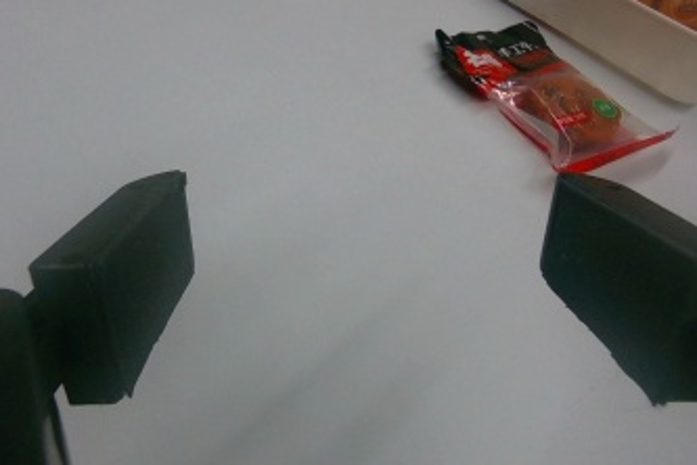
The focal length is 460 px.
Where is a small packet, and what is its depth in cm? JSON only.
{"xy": [503, 61], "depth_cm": 33.3}
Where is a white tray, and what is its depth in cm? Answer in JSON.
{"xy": [685, 61], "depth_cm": 31.8}
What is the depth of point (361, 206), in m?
0.243
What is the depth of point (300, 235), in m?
0.225
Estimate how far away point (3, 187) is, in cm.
21.5
